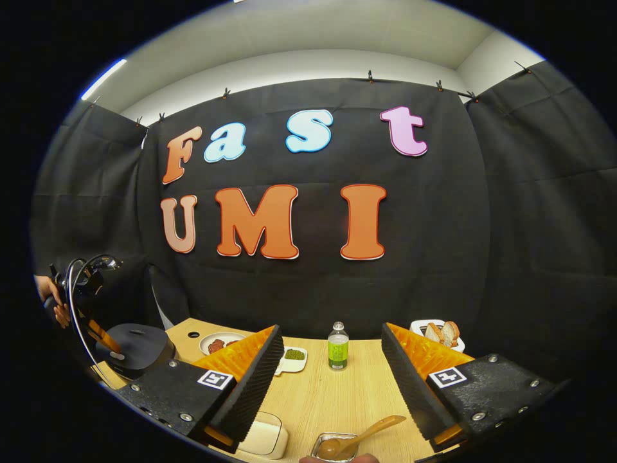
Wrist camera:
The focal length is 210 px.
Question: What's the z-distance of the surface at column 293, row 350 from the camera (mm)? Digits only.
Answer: 636

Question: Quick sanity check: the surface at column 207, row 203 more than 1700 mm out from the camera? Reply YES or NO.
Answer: NO.

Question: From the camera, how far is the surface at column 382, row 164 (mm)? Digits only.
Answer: 715

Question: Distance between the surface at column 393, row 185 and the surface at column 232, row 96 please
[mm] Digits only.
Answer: 964

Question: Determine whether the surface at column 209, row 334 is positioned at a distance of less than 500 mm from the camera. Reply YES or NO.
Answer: NO.

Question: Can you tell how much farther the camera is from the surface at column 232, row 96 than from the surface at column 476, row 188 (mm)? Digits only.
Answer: 181

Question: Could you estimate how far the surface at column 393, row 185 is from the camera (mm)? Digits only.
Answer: 711

